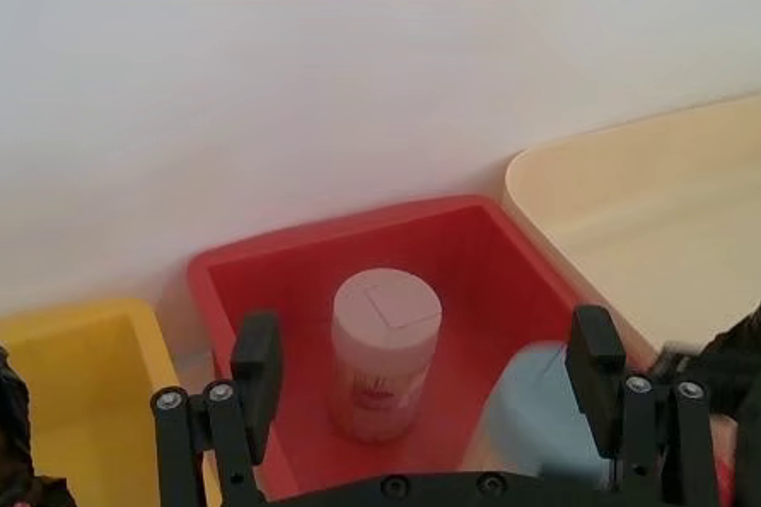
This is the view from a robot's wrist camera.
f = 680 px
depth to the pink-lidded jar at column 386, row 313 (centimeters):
30.7
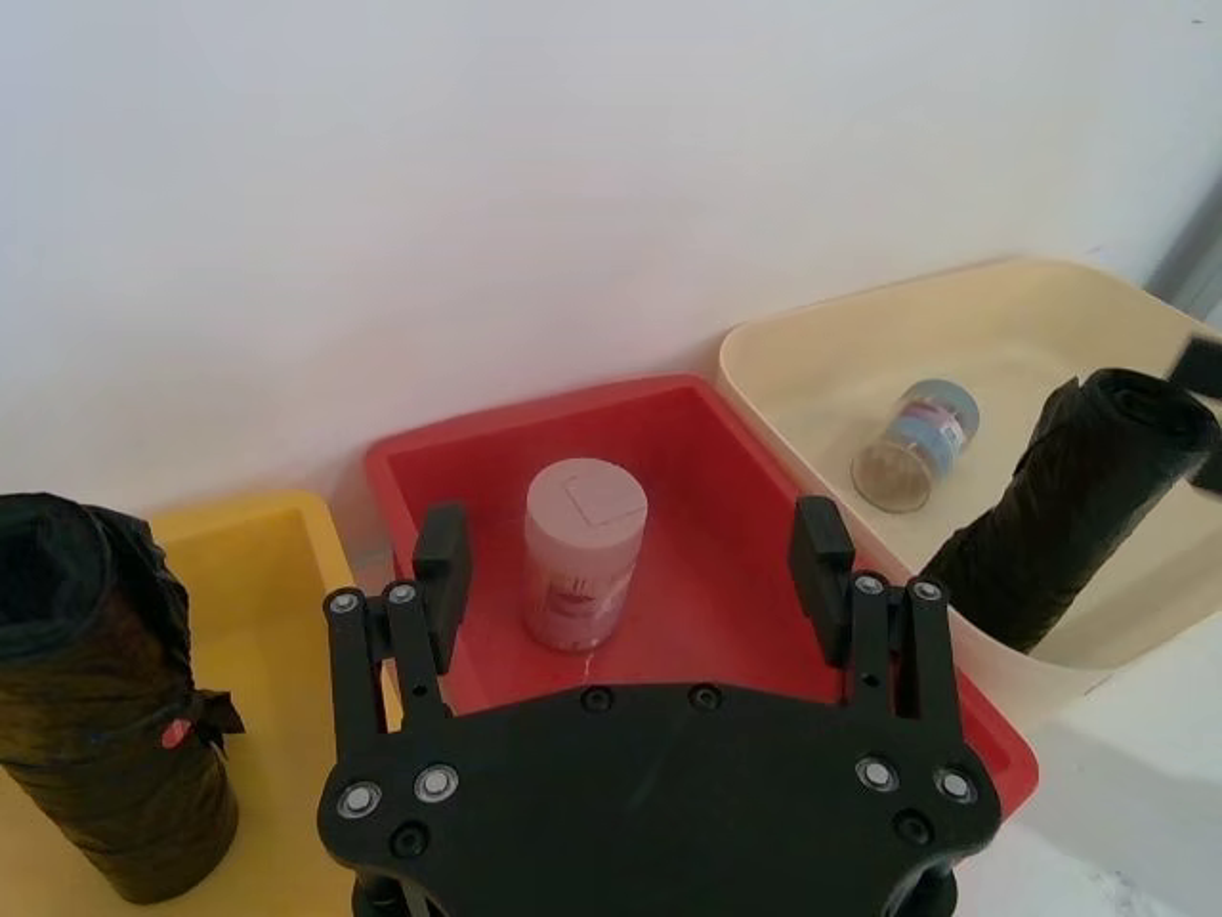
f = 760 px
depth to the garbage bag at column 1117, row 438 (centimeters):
26.1
